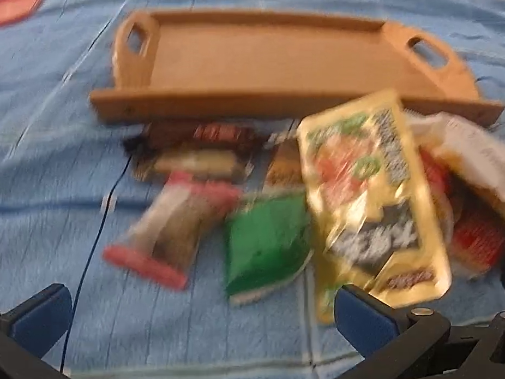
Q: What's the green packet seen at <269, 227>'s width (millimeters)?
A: Somewhere near 42 millimeters.
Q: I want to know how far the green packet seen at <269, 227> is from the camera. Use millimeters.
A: About 198 millimeters.
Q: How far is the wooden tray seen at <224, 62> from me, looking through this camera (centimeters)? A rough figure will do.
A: 39 centimeters.
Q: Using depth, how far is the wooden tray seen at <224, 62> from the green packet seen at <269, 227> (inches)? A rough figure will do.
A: Looks like 10 inches.
